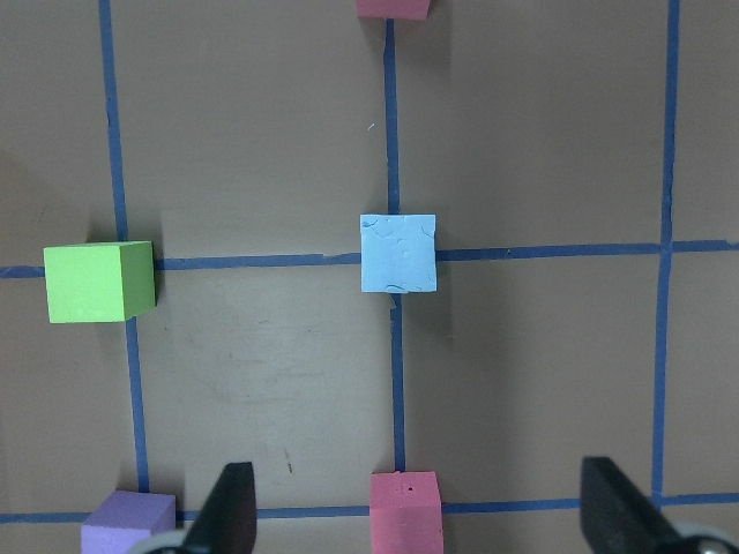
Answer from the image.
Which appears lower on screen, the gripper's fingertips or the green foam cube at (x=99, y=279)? the gripper's fingertips
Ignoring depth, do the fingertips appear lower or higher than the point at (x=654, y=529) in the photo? higher
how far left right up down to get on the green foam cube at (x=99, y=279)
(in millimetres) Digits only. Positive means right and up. (-222, 30)
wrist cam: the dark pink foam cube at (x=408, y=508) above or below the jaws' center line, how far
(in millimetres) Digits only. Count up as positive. -160
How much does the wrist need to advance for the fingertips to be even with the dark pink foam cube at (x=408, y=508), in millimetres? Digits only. 264
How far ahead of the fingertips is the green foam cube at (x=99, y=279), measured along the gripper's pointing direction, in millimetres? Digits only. 254
